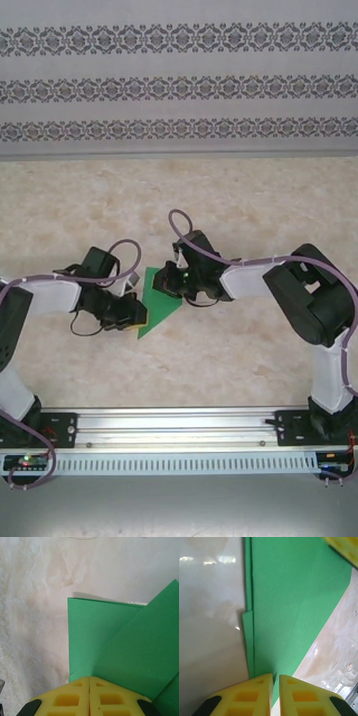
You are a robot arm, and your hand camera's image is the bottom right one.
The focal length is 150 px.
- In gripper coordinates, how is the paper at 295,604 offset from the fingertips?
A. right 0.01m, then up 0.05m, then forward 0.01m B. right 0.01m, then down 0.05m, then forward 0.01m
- A.
